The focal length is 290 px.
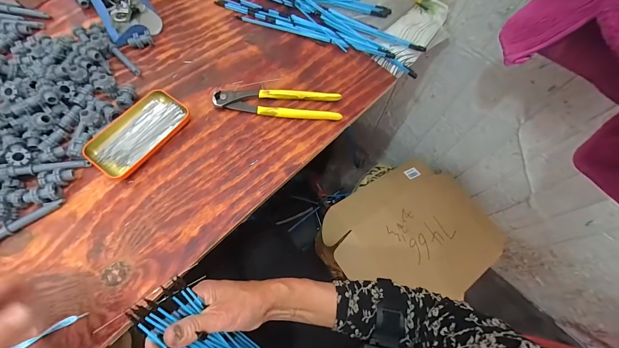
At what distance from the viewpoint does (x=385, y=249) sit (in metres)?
0.721

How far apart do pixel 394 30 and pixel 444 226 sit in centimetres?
49.9

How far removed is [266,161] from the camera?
0.445 m

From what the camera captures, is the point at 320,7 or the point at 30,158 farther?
the point at 320,7

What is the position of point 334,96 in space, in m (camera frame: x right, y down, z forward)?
(0.043, -0.129, 0.486)

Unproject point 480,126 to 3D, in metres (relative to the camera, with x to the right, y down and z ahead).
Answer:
(0.441, -0.123, 0.753)

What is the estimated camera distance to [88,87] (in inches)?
18.16

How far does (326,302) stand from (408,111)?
71.1cm

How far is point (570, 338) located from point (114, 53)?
1738 mm

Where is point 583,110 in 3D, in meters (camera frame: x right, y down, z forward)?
(0.563, -0.130, 0.600)

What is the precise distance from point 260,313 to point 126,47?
0.499 metres

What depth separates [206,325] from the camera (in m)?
0.308

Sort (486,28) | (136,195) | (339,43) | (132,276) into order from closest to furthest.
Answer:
1. (132,276)
2. (136,195)
3. (339,43)
4. (486,28)

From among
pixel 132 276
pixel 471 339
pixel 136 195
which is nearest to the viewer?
pixel 471 339

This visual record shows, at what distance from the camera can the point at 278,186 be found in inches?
17.03

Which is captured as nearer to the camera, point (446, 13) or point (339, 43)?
point (339, 43)

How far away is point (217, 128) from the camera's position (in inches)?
18.12

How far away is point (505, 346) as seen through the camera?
0.261 metres

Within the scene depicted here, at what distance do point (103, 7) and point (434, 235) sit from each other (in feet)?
2.867

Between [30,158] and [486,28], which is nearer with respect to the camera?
[30,158]

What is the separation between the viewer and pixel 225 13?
1.871ft

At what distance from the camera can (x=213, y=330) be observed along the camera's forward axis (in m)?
0.308

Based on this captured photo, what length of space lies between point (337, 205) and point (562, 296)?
92.2cm
